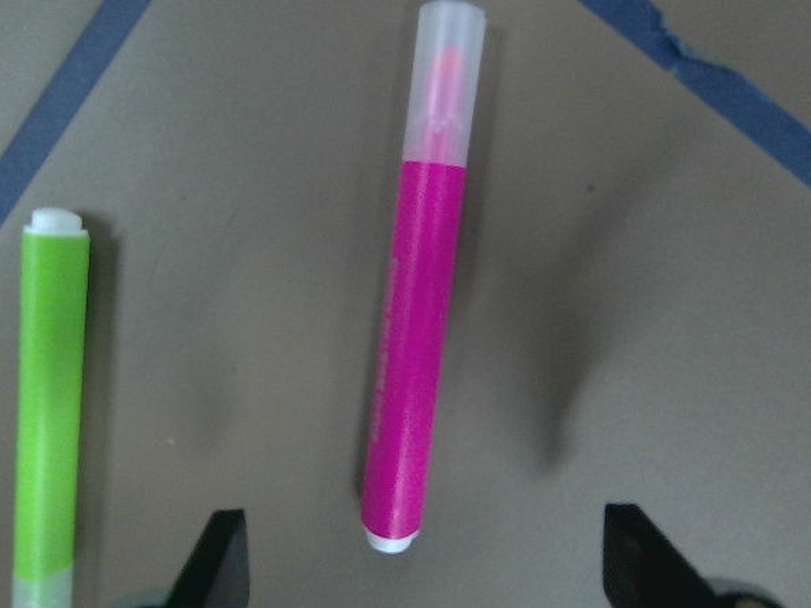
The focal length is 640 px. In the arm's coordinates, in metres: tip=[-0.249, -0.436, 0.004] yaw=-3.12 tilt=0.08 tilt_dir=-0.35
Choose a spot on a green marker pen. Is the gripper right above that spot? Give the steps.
Green marker pen: at (52, 240)
Where the gripper would land: (421, 526)
Error right in the picture ≈ -0.087 m
Error up in the picture ≈ 0.074 m
Picture right, in the arm's axes = (cos(yaw), sin(yaw)) = (cos(-3.12), sin(-3.12)) = (-1.000, -0.022)
Picture up, in the arm's axes = (-sin(yaw), cos(yaw)) = (0.022, -1.000)
Move = error right · picture right + error up · picture up = -0.087 · (-1.000, -0.022) + 0.074 · (0.022, -1.000) = (0.089, -0.072) m
Target = tip + move = (-0.249, -0.436) + (0.089, -0.072) = (-0.160, -0.508) m
Distance to move = √(0.089² + (-0.072)²) = 0.114 m
Lined up (within 0.02 m)? 0.114 ≥ 0.02, so no
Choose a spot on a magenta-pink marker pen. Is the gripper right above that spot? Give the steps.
Magenta-pink marker pen: at (449, 41)
Where the gripper would land: (421, 526)
Error right in the picture ≈ 0.008 m
Error up in the picture ≈ 0.115 m
Picture right, in the arm's axes = (cos(yaw), sin(yaw)) = (cos(-3.12), sin(-3.12)) = (-1.000, -0.022)
Picture up, in the arm's axes = (-sin(yaw), cos(yaw)) = (0.022, -1.000)
Move = error right · picture right + error up · picture up = 0.008 · (-1.000, -0.022) + 0.115 · (0.022, -1.000) = (-0.005, -0.115) m
Target = tip + move = (-0.249, -0.436) + (-0.005, -0.115) = (-0.254, -0.551) m
Distance to move = √((-0.005)² + (-0.115)²) = 0.115 m
Lined up (within 0.02 m)? 0.115 ≥ 0.02, so no
